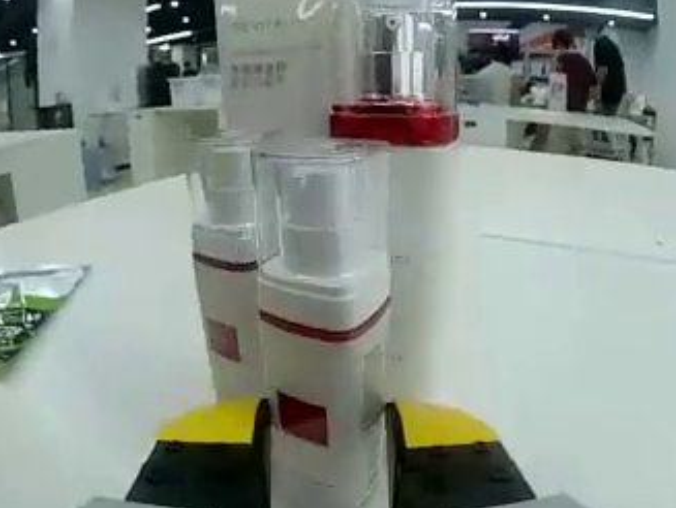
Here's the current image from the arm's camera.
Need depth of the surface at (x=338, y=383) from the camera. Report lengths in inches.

approximately 4.0 inches

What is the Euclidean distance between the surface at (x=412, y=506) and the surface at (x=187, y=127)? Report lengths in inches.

approximately 138.3 inches

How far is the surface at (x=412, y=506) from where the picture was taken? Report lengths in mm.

approximately 75 millimetres

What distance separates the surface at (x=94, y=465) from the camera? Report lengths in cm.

approximately 14.7 centimetres

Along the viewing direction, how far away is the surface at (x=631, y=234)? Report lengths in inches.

approximately 14.8 inches

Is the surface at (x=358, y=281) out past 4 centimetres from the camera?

yep

